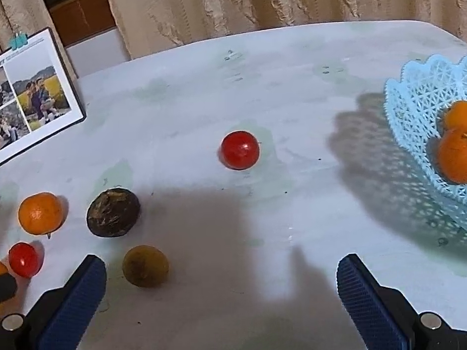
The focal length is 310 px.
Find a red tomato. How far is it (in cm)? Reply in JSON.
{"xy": [240, 151], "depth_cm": 22.1}
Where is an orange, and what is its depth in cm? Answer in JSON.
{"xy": [460, 151], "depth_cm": 14.8}
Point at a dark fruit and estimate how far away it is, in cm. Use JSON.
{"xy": [113, 213], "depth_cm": 20.2}
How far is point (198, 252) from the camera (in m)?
0.183
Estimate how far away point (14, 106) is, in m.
0.348
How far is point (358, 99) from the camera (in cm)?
26.9
